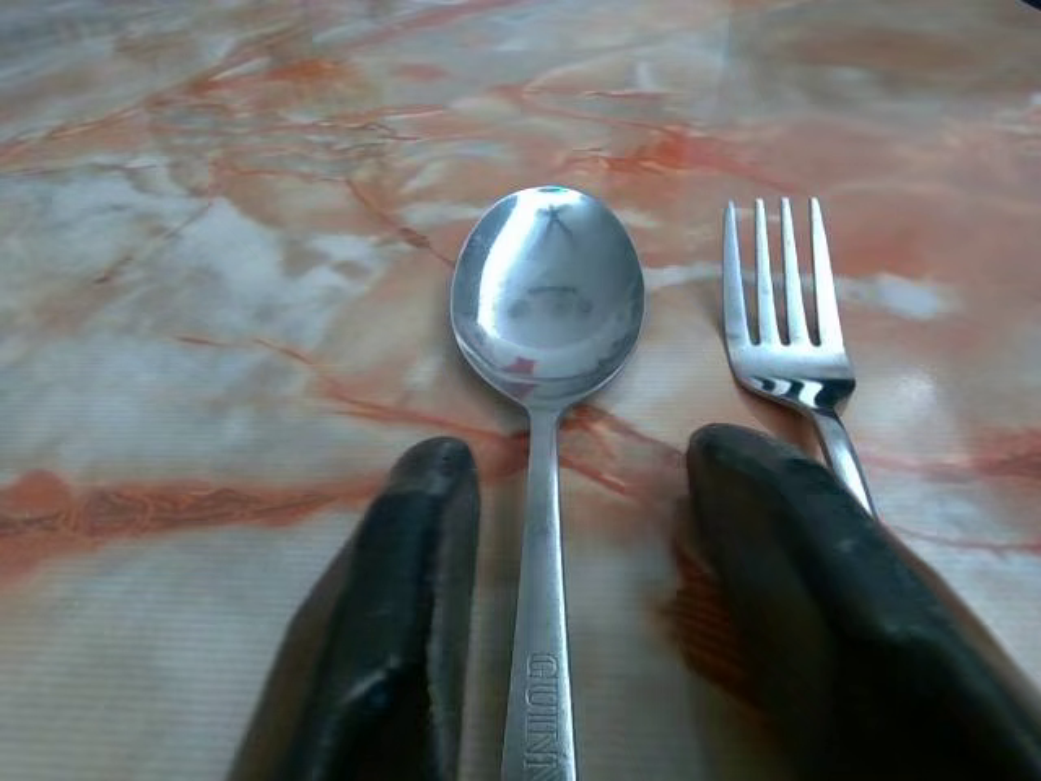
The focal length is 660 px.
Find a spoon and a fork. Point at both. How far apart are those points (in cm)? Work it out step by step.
Spoon: at (547, 283), depth ≈ 13.8 cm
Fork: at (801, 373), depth ≈ 12.6 cm
Offset across the image ≈ 5.2 cm
Depth offset = 13.8 − 12.6 = 1.2 cm
Distance = √(offset across the image² + depth offset²) = √(5.2² + 1.2²) = 5.3 cm
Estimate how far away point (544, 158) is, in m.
0.204
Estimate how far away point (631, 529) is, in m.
0.107
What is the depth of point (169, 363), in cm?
14.5
